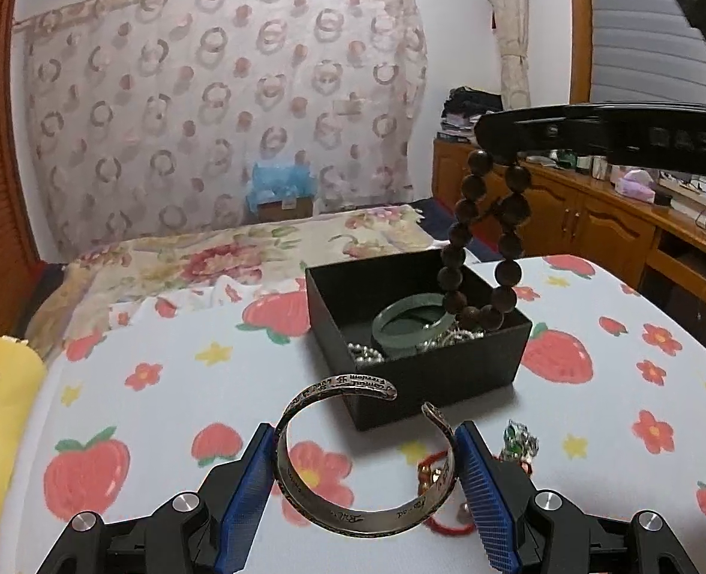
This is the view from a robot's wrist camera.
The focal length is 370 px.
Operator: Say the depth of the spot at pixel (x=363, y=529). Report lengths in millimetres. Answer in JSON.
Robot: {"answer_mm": 105}
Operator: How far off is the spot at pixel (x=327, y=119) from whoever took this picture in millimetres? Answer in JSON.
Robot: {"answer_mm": 1968}
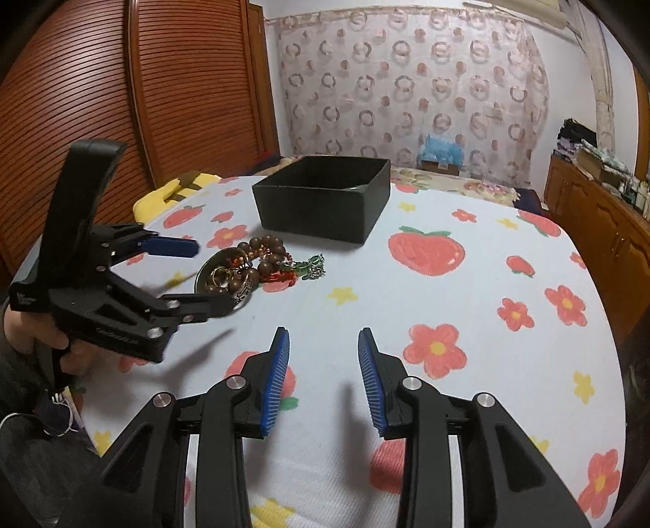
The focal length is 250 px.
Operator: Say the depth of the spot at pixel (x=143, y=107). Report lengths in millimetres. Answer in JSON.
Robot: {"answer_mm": 597}
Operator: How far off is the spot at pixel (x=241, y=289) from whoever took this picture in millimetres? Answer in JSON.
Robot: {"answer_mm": 198}
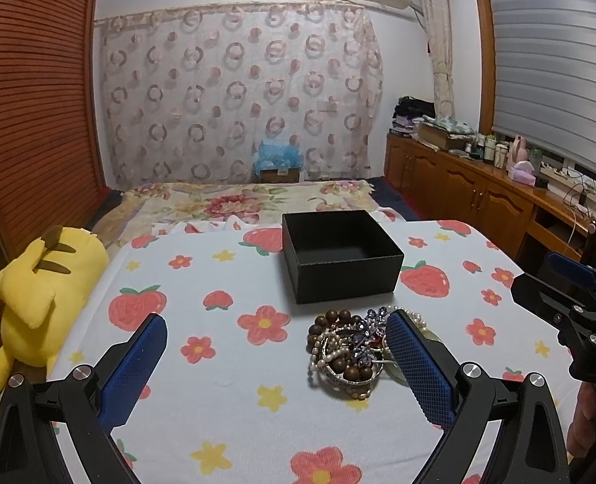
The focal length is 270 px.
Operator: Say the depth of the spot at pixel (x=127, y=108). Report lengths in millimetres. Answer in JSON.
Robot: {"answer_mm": 1648}
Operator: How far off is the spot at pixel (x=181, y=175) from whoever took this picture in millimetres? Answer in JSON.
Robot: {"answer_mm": 2039}
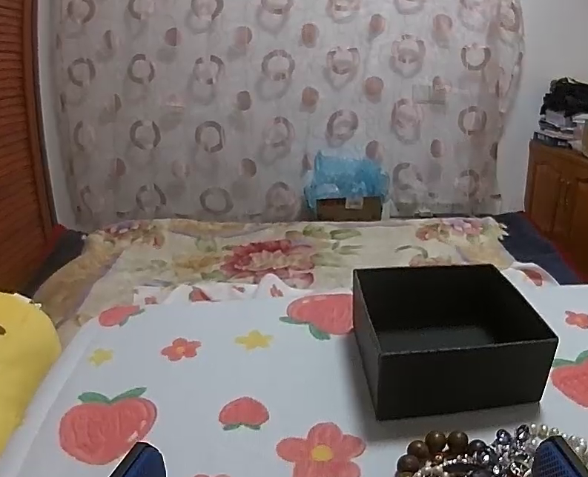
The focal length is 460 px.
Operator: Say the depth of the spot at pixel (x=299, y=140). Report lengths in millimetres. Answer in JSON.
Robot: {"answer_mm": 2175}
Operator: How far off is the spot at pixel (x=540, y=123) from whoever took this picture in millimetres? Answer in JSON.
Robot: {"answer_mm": 2116}
